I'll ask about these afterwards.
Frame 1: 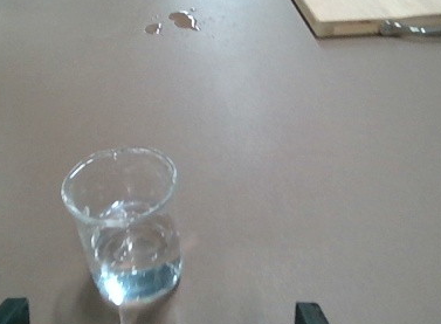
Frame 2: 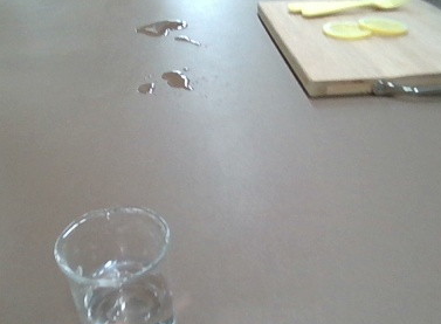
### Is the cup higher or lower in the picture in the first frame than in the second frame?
Higher.

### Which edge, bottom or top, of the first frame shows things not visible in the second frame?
Bottom.

